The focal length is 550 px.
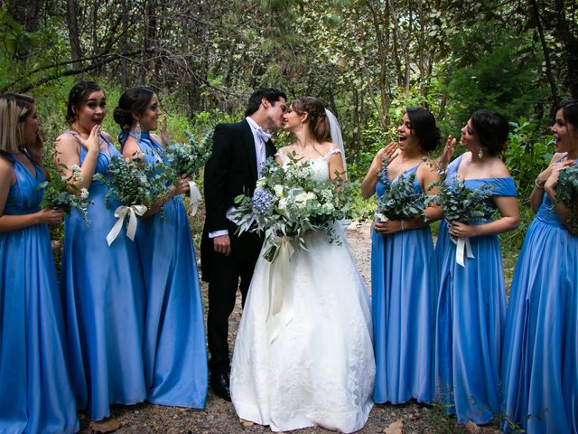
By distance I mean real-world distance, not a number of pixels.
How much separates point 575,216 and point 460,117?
7.35 m

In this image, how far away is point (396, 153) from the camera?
4.78m

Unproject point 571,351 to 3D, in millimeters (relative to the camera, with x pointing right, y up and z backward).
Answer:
(1924, -914, -3754)

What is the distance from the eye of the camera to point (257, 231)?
4.34 metres

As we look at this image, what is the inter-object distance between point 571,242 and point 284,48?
9.21 m

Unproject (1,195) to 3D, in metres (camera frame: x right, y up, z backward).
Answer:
(-1.89, 0.14, -3.62)

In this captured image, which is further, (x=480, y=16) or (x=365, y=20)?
(x=365, y=20)

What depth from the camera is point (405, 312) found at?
443cm

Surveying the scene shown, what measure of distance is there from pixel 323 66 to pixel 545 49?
9518 mm

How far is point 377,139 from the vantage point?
48.3ft

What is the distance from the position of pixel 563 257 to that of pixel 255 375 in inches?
94.3

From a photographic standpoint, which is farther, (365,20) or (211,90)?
(365,20)

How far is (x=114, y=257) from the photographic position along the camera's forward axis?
13.6 ft

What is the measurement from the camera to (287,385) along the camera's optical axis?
4105mm

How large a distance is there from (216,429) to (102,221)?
1779mm

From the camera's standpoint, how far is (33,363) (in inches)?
147

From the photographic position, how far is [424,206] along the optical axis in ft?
14.3

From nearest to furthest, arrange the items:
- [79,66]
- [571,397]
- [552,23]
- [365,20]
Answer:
[571,397]
[552,23]
[79,66]
[365,20]

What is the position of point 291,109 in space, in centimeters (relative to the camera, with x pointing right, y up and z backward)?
(2, 93, -480)

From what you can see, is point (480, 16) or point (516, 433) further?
point (480, 16)

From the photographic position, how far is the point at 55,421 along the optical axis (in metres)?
3.80

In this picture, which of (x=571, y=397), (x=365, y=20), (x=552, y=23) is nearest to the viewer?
(x=571, y=397)

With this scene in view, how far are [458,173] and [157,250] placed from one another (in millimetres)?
2504
